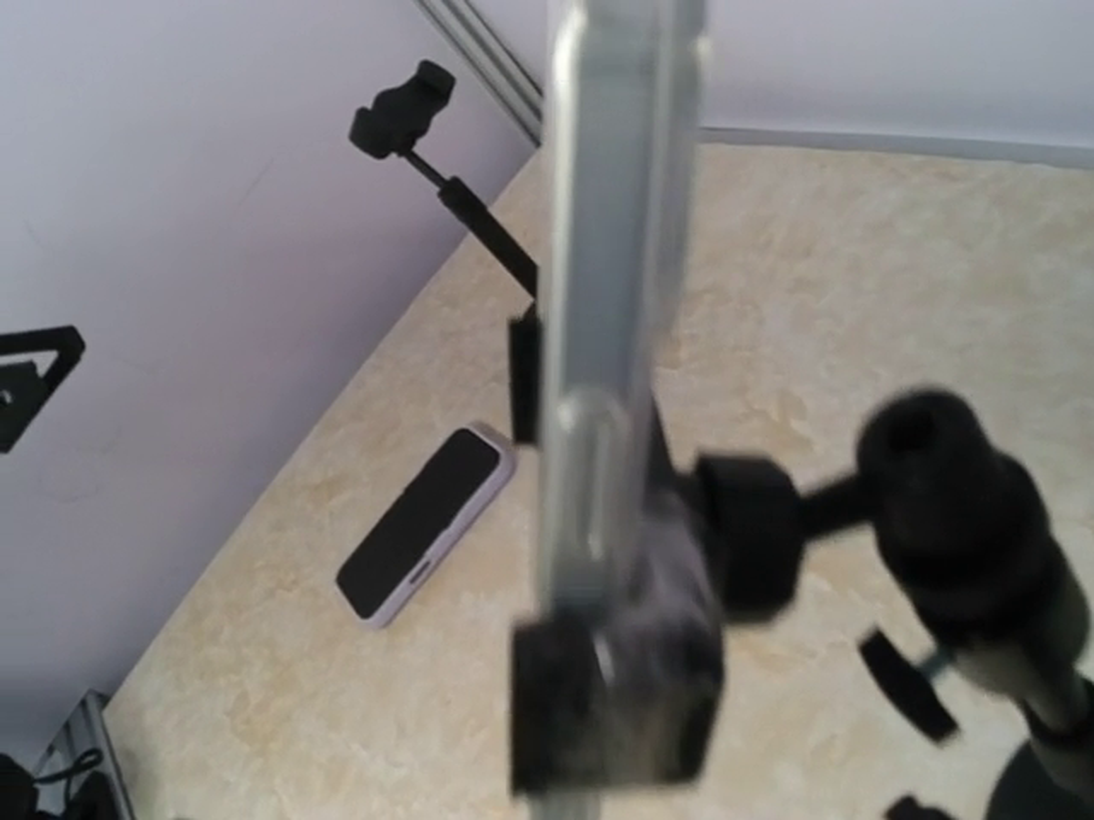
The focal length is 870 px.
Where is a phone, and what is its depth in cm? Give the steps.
Position in the image: (472, 465)
Edge pixels: (354, 608), (498, 434)
Span in pixels = √((498 - 354)² + (608 - 434)²) = 226 px
Actual span ≈ 15.6 cm
Distance from the camera = focal length · actual span / span in pixels = 870 · 15.6 / 226 = 60.1 cm
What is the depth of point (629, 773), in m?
0.100
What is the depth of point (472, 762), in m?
0.459
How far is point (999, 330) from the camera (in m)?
0.417
